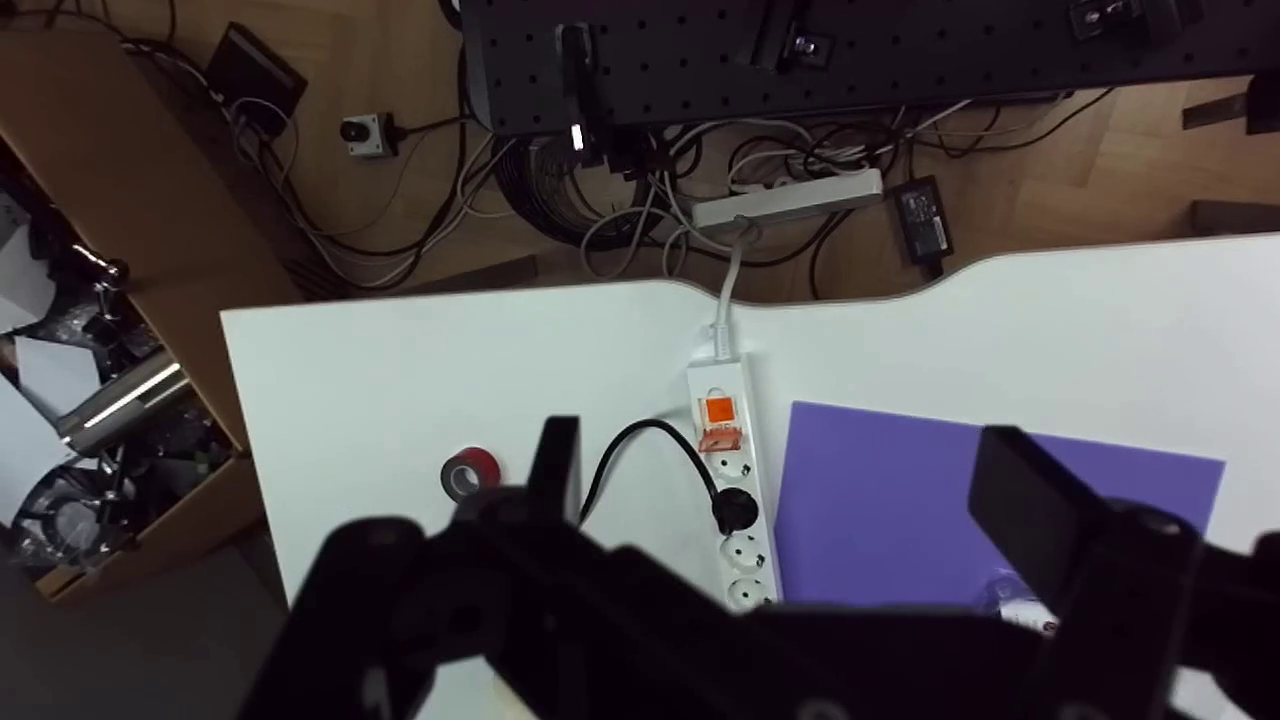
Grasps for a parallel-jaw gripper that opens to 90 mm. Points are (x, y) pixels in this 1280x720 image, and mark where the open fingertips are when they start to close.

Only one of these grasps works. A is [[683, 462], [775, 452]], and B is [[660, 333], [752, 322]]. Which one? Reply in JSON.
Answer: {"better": "A", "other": "slips"}

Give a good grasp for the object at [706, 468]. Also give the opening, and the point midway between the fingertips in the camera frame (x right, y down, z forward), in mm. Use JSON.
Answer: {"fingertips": [[686, 466], [775, 459]], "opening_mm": 79, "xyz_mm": [74, 86, 641]}

